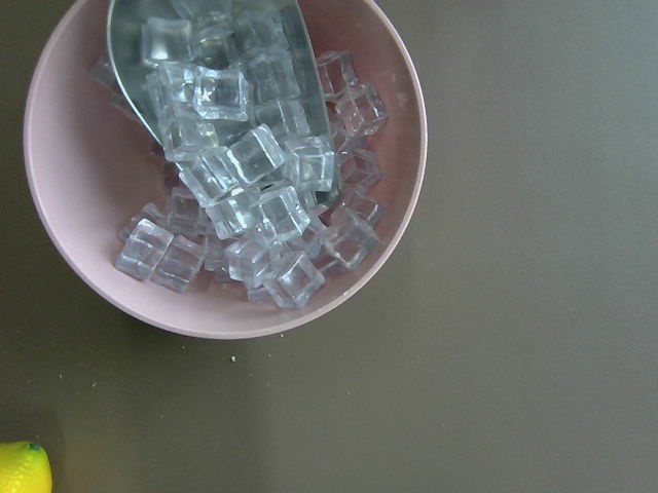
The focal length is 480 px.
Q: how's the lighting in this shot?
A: It's fairly dim overall, with a soft sheen on the right side of the surface.
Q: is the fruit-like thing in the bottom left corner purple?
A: no, it's yellow
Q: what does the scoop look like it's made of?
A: metal
Q: In this picture, how far from the camera is the pink ice bowl at column 220, row 165? A rough figure will do.
A: 24 centimetres
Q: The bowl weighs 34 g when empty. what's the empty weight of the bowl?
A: 34 g
